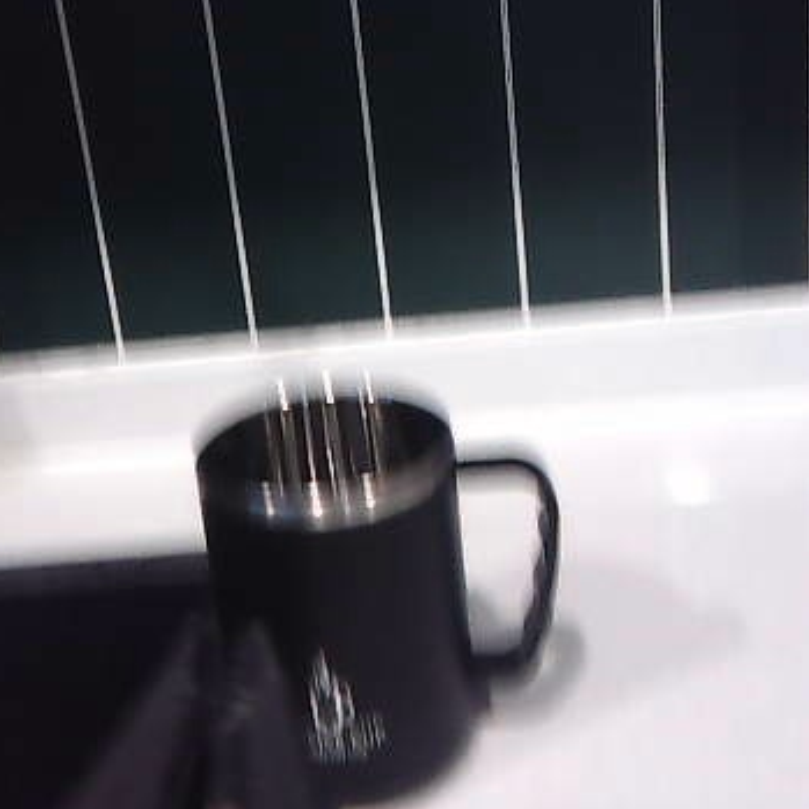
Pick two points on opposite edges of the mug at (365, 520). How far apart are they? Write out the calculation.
True span ≈ 12.2 cm
Opposite edges: (294, 402), (481, 709)
Span in pixels = √((481 - 294)² + (709 - 402)²) = 359 px
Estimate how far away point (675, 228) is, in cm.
56.6
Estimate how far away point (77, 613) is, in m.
0.472
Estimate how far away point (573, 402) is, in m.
0.583
